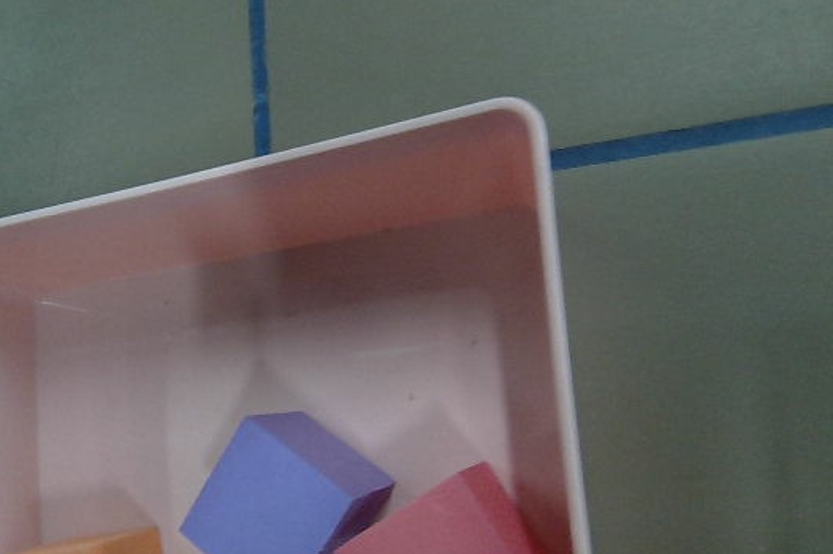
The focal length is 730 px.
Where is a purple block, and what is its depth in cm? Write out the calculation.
Pixel: (289, 493)
Endpoints: (218, 461), (335, 548)
Size in pixels = √((335 - 218)² + (548 - 461)²) = 146 px
Real size ≈ 6.3 cm
Depth = focal length × real size / size in pixels = 730 × 6.3 / 146 = 31.5 cm
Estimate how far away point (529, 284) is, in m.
0.339
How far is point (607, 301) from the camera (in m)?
0.328
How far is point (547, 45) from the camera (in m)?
0.349
